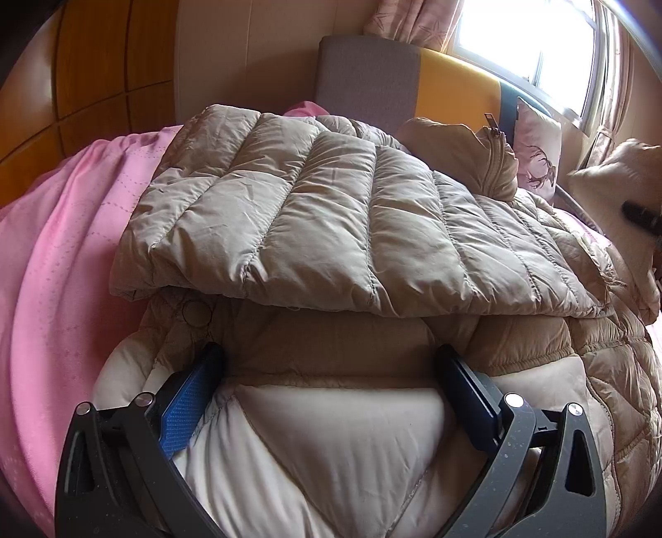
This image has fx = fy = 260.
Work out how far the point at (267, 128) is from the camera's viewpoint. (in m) 0.150 meters
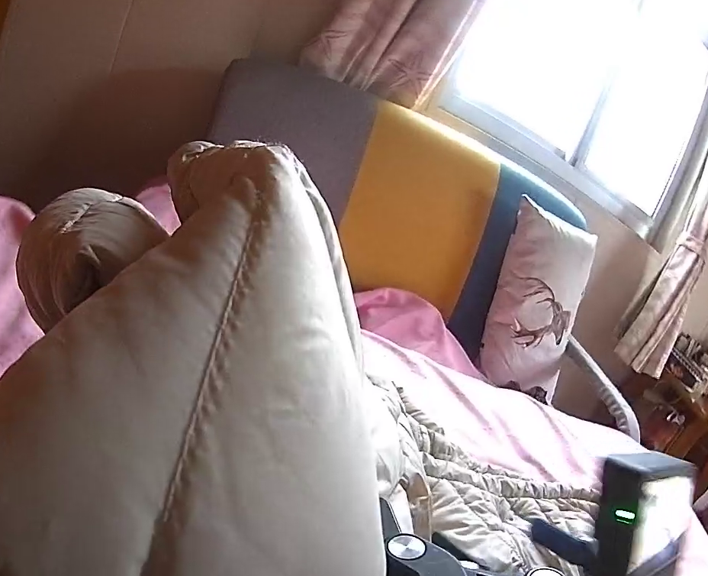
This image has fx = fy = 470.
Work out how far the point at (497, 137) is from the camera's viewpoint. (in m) 1.578 meters
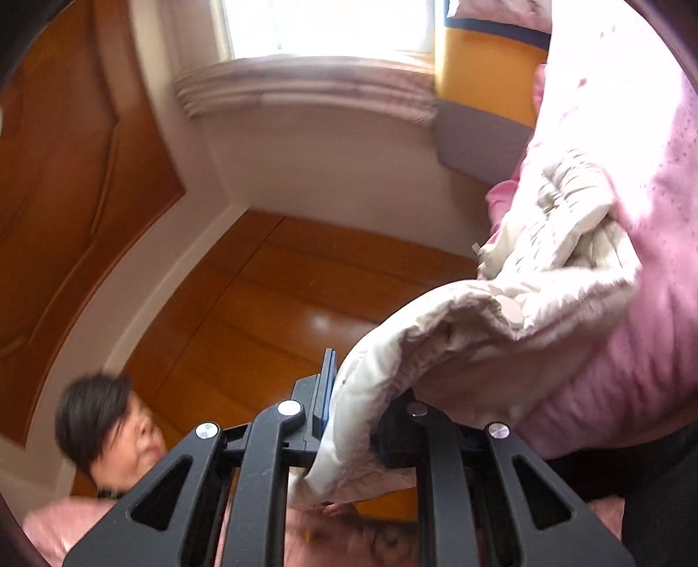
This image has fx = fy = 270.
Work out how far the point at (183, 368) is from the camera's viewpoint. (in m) 1.511 meters
